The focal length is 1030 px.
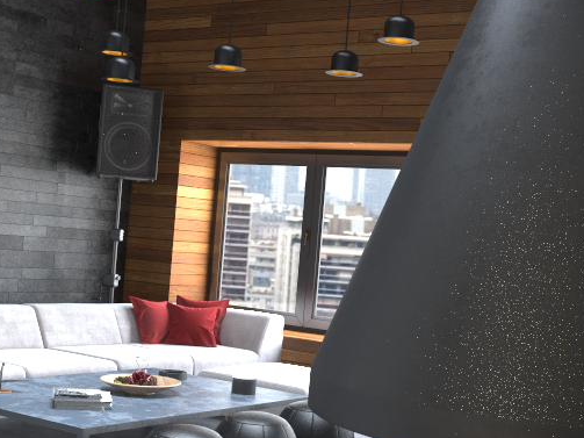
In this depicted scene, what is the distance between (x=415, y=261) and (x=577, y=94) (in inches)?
19.0

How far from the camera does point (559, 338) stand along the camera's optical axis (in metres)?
1.94

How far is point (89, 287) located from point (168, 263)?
649 mm

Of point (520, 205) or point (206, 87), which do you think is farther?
point (206, 87)

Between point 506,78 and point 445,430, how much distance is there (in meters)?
0.77

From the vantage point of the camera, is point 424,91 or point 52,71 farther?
point 52,71

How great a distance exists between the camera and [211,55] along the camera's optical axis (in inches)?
319

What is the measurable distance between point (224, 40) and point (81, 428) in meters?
4.54

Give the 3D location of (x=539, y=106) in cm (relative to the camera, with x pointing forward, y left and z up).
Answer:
(214, -52, 23)

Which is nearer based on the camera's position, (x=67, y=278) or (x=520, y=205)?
(x=520, y=205)

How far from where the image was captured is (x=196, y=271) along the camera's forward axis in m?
8.45

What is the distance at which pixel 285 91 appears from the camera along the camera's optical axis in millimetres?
7661

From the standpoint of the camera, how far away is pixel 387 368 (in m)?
2.10

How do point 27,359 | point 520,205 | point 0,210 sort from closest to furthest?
point 520,205, point 27,359, point 0,210

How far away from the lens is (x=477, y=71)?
7.50ft

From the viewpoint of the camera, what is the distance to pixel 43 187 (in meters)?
7.75

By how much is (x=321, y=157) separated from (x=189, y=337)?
1777 millimetres

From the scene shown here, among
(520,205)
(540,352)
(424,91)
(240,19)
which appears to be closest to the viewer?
(540,352)

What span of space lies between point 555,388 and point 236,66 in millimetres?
4006

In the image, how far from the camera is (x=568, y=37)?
2.18m

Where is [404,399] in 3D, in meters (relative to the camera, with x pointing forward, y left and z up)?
(2.03, -0.22, -0.36)

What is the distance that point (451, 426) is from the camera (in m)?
1.96

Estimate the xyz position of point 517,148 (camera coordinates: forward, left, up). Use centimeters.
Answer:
(213, -47, 15)
